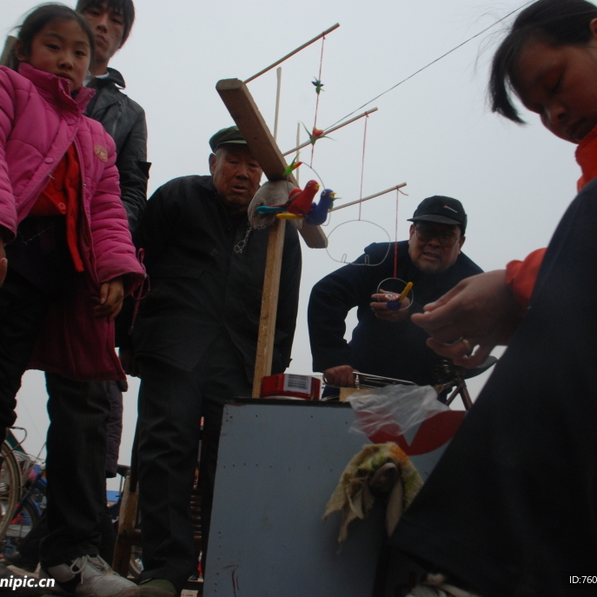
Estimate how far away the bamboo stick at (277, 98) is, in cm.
236.9
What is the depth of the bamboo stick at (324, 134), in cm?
251.6
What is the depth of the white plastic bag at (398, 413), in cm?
104.1
